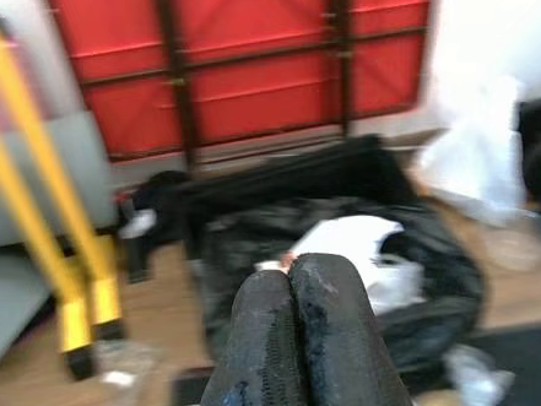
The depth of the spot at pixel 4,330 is 103 centimetres.
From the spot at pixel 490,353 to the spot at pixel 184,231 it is 66 centimetres.
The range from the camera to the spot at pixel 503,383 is 91 centimetres.
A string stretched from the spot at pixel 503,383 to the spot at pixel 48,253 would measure 93 centimetres.
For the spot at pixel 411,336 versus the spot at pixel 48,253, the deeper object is the spot at pixel 48,253.
